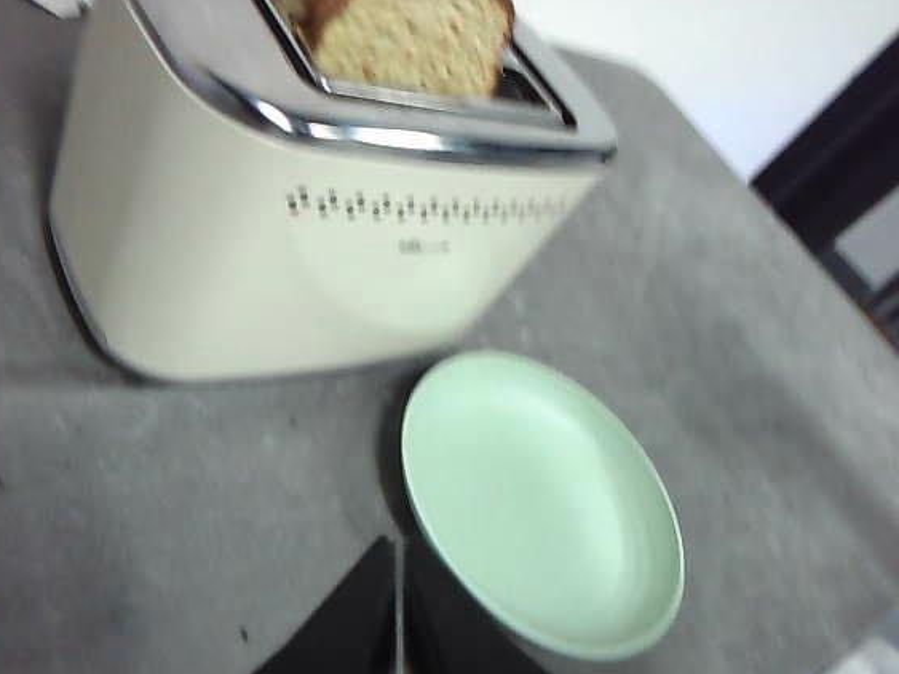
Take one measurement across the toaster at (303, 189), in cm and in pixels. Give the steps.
True size ≈ 27.9 cm
Endpoints: (53, 189), (590, 189)
Size in the image = 590 − 53 = 537 px
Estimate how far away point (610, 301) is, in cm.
66.5
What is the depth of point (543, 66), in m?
0.396
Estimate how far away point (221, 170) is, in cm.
26.8
